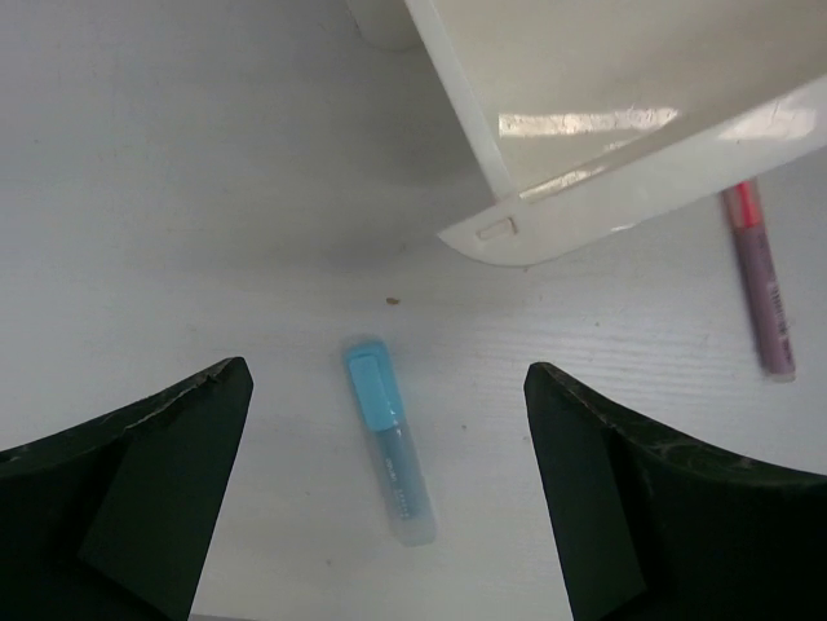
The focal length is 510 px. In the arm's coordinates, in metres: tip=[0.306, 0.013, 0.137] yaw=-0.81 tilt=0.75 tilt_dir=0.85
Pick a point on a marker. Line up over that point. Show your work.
Marker: pixel (387, 459)
Spot straight below the gripper: (414, 315)
Offset right in the picture ≈ -0.014 m
Offset up in the picture ≈ -0.080 m
Picture right, in the arm's axes = (cos(yaw), sin(yaw)) = (cos(-0.81), sin(-0.81)) = (0.689, -0.724)
Picture up, in the arm's axes = (-sin(yaw), cos(yaw)) = (0.724, 0.689)
Move = offset right × picture right + offset up × picture up = -0.014 × (0.689, -0.724) + (-0.080) × (0.724, 0.689) = (-0.068, -0.045) m
Target = tip + move = (0.306, 0.013) + (-0.068, -0.045) = (0.238, -0.032) m
Length of the move = √((-0.068)² + (-0.045)²) = 0.082 m
Lined up before the move (within 0.02 m)? 0.082 ≥ 0.02, so no
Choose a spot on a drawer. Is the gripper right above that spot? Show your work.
Drawer: pixel (620, 196)
Spot straight below the gripper: (414, 315)
Offset right in the picture ≈ 0.055 m
Offset up in the picture ≈ 0.048 m
Picture right, in the arm's axes = (cos(yaw), sin(yaw)) = (cos(-0.81), sin(-0.81)) = (0.689, -0.724)
Picture up, in the arm's axes = (-sin(yaw), cos(yaw)) = (0.724, 0.689)
Move = offset right × picture right + offset up × picture up = 0.055 × (0.689, -0.724) + 0.048 × (0.724, 0.689) = (0.073, -0.007) m
Target = tip + move = (0.306, 0.013) + (0.073, -0.007) = (0.379, 0.006) m
Length of the move = √(0.073² + (-0.007)²) = 0.073 m
Lined up (within 0.02 m)? 0.073 ≥ 0.02, so no
